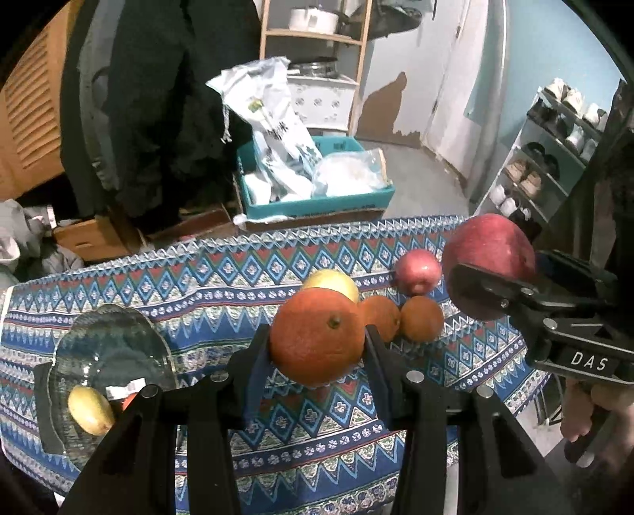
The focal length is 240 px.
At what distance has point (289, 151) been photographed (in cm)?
47.9

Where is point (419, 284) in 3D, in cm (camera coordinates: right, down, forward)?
(15.5, 2.6, 33.7)

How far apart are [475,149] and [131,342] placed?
189.6 centimetres

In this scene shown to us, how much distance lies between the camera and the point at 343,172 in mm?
538

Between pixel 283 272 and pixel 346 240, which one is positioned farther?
pixel 346 240

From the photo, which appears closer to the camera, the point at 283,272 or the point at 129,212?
the point at 283,272

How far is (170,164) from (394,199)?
1.011 meters

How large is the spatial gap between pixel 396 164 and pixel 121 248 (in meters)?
1.524

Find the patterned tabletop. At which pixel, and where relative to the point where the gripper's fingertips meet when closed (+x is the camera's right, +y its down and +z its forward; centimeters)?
(222,285), offset (-12.3, -1.1, 17.3)

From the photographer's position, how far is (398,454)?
21.0 centimetres

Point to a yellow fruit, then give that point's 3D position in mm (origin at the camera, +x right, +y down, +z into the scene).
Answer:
[331, 281], at (18, 17, 285)

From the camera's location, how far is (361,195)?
0.514 meters

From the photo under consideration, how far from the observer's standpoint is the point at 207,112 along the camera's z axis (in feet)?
1.340

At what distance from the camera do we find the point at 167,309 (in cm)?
29.0

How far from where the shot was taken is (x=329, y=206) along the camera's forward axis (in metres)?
0.512

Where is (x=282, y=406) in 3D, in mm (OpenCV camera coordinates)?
(-36, 155, 237)

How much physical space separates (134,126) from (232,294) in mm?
383

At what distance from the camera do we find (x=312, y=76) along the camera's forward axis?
603 millimetres

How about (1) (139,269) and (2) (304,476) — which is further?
(1) (139,269)

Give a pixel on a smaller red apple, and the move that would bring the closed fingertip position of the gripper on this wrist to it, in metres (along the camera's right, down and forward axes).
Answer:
[418,273], offset (0.146, -0.026, 0.193)
